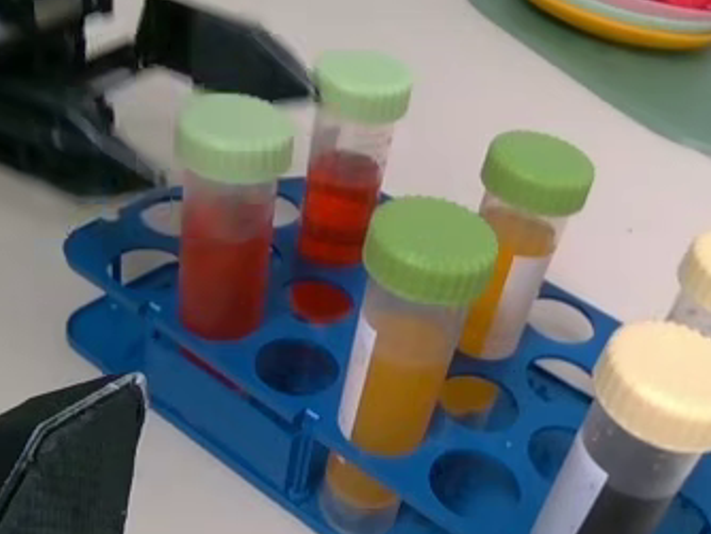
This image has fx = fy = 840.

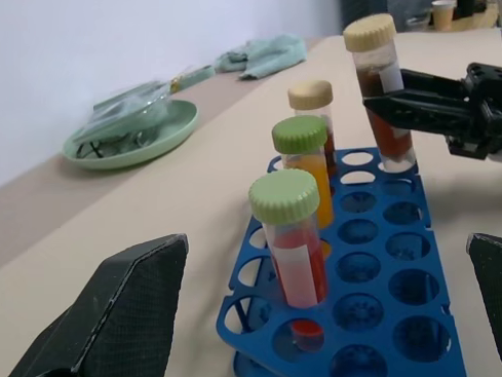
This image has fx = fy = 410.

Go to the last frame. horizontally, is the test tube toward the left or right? right
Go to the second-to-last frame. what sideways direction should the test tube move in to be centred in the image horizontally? right
